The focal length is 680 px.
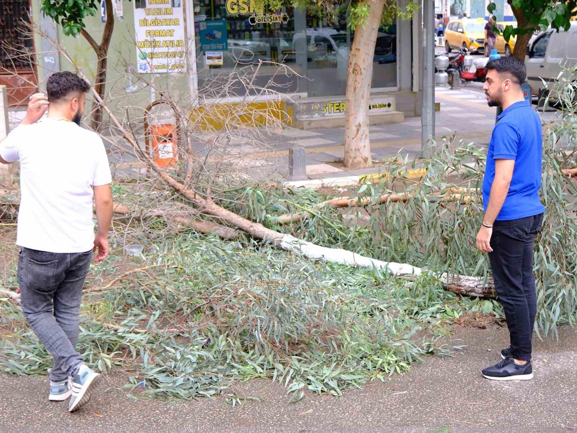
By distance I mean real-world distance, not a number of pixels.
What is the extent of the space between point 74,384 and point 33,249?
749mm

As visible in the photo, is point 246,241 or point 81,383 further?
point 246,241

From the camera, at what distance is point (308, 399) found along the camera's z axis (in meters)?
3.82

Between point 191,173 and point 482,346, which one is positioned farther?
point 191,173

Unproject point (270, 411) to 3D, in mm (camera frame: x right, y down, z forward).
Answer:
(-97, 1065, 3701)

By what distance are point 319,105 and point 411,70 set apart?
298 centimetres

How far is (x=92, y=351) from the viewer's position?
4.12 m

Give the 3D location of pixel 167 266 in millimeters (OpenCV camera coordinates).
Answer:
(-895, 369, 5016)

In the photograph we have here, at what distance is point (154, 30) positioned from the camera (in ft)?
32.2

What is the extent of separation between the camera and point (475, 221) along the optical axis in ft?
16.5

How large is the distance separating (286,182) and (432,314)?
2.54 meters

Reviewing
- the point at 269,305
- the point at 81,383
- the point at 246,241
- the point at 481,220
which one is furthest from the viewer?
the point at 246,241

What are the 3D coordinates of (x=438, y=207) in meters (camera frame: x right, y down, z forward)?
(1.19, -0.07, 5.39)

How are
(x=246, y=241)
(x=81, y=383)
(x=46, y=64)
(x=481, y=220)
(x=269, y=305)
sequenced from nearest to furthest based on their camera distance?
(x=81, y=383)
(x=269, y=305)
(x=481, y=220)
(x=246, y=241)
(x=46, y=64)

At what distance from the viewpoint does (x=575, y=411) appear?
12.1 ft

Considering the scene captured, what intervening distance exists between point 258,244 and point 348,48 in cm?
1027

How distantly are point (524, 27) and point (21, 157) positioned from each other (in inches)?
322

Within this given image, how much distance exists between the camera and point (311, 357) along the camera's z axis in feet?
13.7

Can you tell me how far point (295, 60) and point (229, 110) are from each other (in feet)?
29.6

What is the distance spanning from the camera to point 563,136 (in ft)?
16.6

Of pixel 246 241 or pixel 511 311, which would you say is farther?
pixel 246 241

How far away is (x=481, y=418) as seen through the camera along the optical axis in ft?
11.9

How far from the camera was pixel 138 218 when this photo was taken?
242 inches
